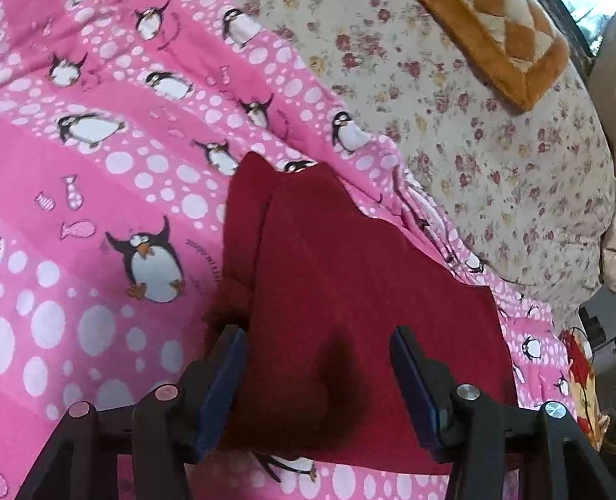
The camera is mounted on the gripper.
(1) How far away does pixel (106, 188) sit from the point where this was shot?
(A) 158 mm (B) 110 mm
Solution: (A)
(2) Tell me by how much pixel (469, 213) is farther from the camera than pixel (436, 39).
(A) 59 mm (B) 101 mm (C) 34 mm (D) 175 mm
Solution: (B)
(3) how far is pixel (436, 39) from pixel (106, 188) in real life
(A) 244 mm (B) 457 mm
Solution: (B)
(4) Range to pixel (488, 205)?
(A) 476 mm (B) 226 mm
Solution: (A)
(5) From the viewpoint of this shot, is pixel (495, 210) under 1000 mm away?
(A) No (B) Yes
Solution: (B)
